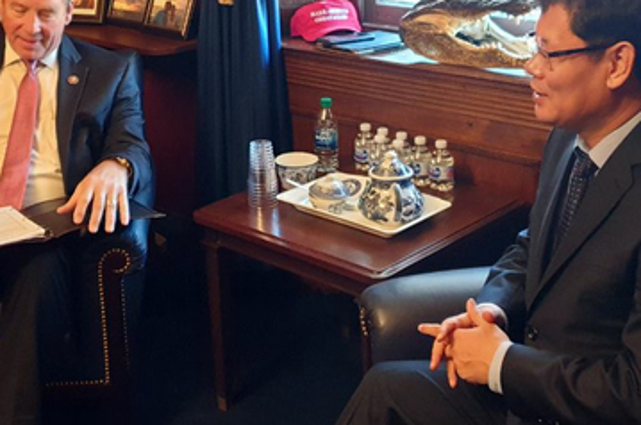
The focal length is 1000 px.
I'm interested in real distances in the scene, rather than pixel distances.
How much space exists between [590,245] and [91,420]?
153cm

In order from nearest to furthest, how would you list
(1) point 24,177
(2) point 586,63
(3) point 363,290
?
(2) point 586,63
(3) point 363,290
(1) point 24,177

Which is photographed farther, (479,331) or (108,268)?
(108,268)

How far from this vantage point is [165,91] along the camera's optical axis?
3437 millimetres

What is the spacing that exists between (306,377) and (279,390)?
0.31ft

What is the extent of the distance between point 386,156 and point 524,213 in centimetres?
42

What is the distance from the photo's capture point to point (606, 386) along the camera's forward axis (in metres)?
1.51

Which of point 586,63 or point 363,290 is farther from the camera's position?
point 363,290

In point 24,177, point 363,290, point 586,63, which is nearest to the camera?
point 586,63

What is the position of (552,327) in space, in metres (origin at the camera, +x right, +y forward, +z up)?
(0.38, 1.65, -0.19)

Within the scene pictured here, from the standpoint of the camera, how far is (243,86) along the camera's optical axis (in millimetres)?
2890

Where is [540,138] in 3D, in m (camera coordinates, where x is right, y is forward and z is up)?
(0.53, 2.41, 0.18)

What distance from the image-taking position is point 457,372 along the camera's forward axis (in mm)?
1710

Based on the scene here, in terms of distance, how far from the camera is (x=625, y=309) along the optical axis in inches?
62.2

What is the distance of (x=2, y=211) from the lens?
2.37 meters

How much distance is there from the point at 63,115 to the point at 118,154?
185 millimetres

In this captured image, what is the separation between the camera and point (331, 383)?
2.78 meters

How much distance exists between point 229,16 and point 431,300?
1292 mm

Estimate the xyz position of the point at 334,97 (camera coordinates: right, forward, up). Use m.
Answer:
(0.04, 2.87, 0.33)

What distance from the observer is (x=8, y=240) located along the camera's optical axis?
85.1 inches

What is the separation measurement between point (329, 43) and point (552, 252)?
4.16 feet

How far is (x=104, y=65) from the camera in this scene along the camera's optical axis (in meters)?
2.66

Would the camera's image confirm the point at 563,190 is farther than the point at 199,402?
No
